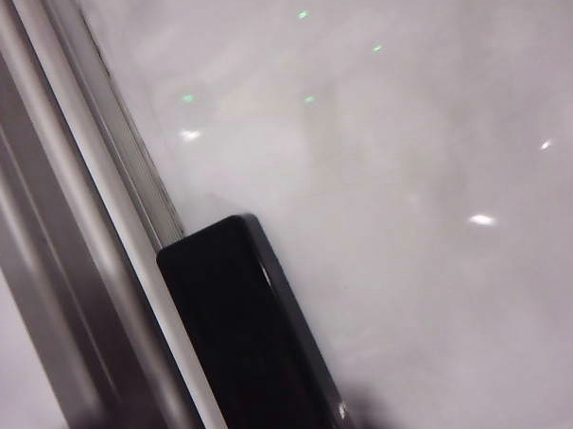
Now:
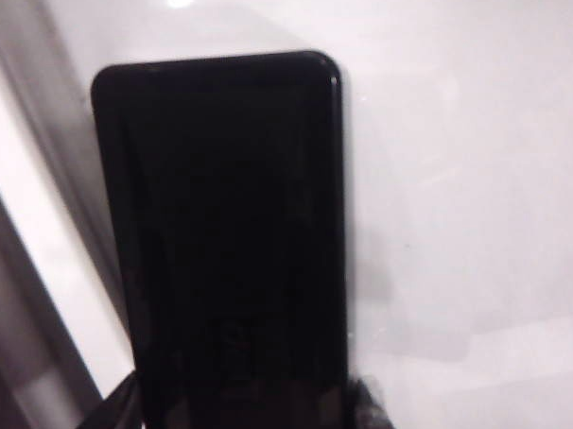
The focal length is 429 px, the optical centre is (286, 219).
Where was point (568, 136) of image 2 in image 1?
[414, 236]
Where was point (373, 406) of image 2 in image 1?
on the gripper
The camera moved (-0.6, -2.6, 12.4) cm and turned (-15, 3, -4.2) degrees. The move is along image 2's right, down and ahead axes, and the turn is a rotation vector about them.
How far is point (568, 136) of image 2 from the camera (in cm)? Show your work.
Same point in image 1: (414, 236)
Lens distortion: small
With the camera's turn undone = (414, 236) rotated by (15, -3, 4.2) degrees = (395, 131)
Disparity in x = 395 - 568 = -173 px
Pixels from centre = 395 - 286 = 109 px
Depth = (focal length * move right - pixels from centre * move ahead) / disparity = (429 * (-0.6) - 109 * 12.4) / (-173) = (-257.4 - 1351.6) / (-173) = -1609 / (-173) = 9.3 cm
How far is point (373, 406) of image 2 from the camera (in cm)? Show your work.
Same point in image 1: it moves with the camera, so can't triangulate
Depth by eye: about 8.9 cm
